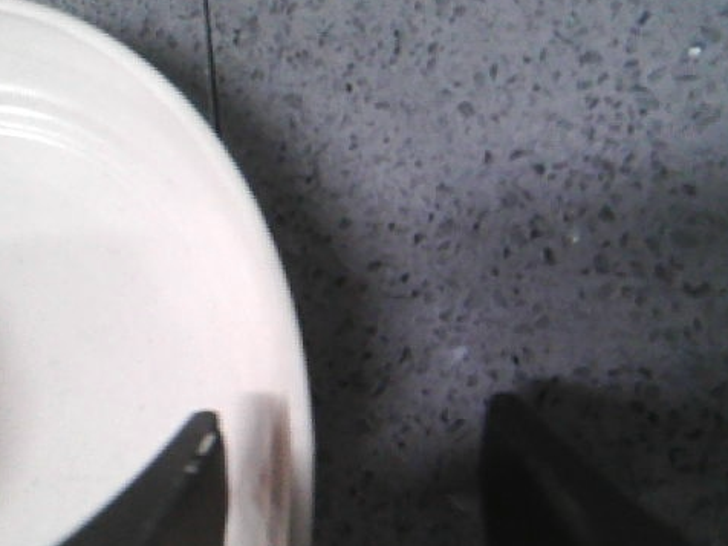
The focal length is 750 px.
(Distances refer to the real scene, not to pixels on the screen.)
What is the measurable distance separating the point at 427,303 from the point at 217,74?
7.0 centimetres

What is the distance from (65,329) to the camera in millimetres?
150

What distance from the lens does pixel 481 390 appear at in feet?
0.43

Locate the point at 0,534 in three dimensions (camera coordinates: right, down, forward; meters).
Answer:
(-0.068, 0.049, 0.143)

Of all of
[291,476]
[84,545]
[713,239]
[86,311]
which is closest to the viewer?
[84,545]

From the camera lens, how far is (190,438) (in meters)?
0.10

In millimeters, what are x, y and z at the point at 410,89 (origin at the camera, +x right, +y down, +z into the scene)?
(9, -36, 149)

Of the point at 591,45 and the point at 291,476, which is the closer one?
the point at 291,476

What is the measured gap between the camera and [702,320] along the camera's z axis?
124mm

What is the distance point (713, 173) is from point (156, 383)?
10.6cm

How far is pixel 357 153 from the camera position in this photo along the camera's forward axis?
0.486 feet

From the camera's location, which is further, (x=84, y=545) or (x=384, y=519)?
(x=384, y=519)

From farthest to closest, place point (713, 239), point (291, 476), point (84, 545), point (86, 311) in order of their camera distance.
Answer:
point (86, 311) > point (713, 239) > point (291, 476) > point (84, 545)

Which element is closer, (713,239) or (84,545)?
(84,545)

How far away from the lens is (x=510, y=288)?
0.438 ft

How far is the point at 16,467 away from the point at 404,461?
0.248ft

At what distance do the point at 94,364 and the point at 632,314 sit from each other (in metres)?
0.10

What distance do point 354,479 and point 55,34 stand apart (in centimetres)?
9.9

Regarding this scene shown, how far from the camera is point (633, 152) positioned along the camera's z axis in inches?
5.29

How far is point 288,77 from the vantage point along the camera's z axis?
0.515 ft

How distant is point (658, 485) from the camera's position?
0.12m

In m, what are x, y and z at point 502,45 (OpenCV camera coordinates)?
(0.027, -0.044, 0.147)

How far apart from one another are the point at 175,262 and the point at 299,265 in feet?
0.08
